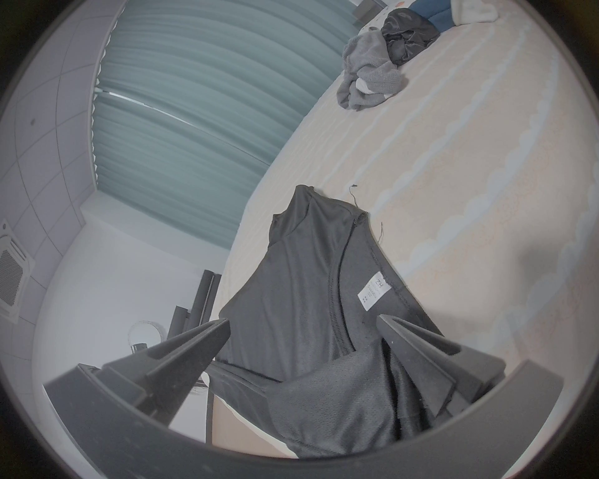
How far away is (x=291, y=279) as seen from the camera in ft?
0.82

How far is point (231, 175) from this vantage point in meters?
1.60

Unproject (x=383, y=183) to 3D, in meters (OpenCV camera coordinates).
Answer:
(0.099, -0.066, 0.172)

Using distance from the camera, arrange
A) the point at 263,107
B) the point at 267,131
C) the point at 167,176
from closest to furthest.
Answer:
1. the point at 263,107
2. the point at 267,131
3. the point at 167,176

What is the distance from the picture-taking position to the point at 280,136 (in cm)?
131.8

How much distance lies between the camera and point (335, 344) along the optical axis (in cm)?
13.6

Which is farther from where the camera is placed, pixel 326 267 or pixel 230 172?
pixel 230 172

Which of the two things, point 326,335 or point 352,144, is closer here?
point 326,335

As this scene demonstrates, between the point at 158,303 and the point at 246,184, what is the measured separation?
6.474 feet

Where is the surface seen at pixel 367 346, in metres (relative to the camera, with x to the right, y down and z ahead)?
(0.056, 0.087, 0.111)

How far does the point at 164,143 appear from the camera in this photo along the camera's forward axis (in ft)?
4.02

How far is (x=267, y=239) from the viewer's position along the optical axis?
44.7cm

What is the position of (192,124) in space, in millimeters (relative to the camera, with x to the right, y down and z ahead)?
(-1011, -1091, 1152)

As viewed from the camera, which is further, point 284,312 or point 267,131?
point 267,131

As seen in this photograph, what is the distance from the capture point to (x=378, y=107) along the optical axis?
0.24m

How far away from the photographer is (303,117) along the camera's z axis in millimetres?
1197

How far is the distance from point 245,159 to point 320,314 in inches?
65.94

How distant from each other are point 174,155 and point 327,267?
6.637ft

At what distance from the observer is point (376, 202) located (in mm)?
172

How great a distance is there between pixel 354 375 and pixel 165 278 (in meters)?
2.63

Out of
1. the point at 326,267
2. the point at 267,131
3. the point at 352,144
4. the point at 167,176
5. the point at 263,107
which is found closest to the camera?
the point at 326,267

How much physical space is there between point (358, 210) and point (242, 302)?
0.37 meters

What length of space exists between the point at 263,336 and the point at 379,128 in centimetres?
39.9
